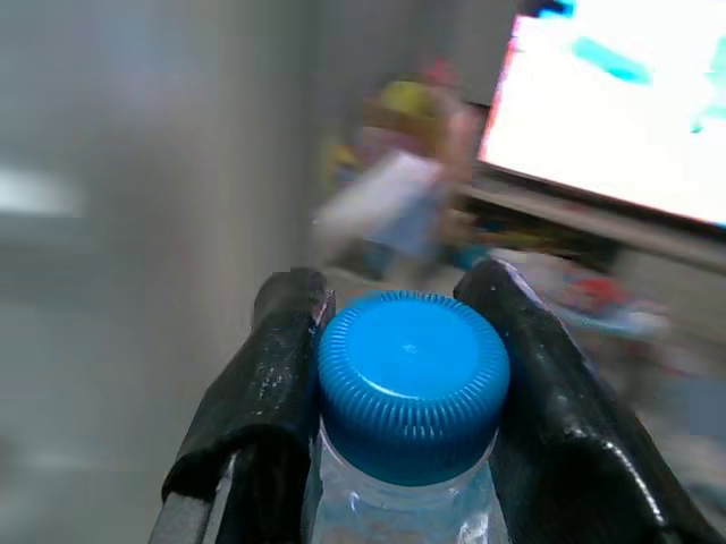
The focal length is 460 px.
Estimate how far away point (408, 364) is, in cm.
6.6
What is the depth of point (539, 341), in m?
0.067
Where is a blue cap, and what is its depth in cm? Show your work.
Pixel: (414, 365)
Opposite edges: (414, 292), (414, 485)
Span in pixels = 485 - 292 = 193 px
Physical span ≈ 3.0 cm
Distance from the camera = focal length * physical span / span in pixels = 460 * 3.0 / 193 = 7.2 cm
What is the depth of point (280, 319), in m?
0.073
